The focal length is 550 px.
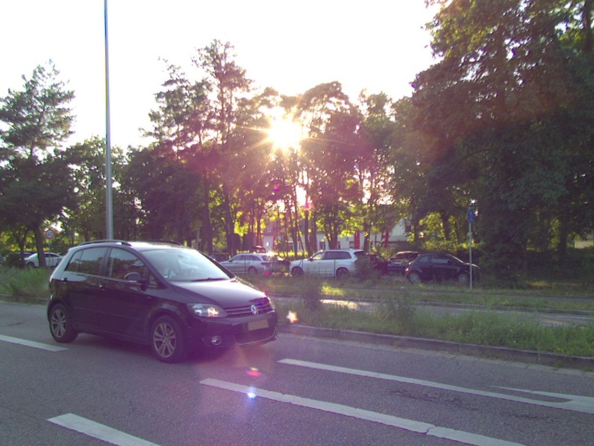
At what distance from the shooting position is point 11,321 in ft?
36.5

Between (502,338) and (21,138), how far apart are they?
37931mm

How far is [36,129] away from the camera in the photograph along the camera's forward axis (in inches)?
1467

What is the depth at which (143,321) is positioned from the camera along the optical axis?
23.5 feet

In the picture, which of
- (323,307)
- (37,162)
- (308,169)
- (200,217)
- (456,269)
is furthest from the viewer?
(200,217)

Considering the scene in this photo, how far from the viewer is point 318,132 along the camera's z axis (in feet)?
158

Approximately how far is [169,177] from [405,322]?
171 ft

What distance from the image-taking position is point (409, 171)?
35.5 m

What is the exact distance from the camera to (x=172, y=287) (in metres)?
7.35

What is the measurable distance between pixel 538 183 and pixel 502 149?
1683 millimetres

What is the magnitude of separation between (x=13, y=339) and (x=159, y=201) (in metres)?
48.7

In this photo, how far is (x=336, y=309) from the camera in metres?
10.3

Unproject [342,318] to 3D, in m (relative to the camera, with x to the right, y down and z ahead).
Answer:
(0.78, 1.59, 9.37)

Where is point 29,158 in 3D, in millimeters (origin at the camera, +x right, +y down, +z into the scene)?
(-19564, -4613, 38978)

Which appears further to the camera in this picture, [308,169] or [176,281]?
[308,169]

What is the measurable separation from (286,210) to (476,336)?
145 ft

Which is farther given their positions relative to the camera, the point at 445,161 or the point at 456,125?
the point at 445,161

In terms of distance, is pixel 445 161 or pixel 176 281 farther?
pixel 445 161

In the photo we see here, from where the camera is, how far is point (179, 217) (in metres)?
59.2

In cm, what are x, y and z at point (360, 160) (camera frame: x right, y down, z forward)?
(590, -564, 5224)

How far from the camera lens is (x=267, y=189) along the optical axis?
44.1m

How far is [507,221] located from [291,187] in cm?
2418

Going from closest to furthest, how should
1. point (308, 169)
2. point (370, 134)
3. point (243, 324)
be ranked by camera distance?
point (243, 324), point (308, 169), point (370, 134)
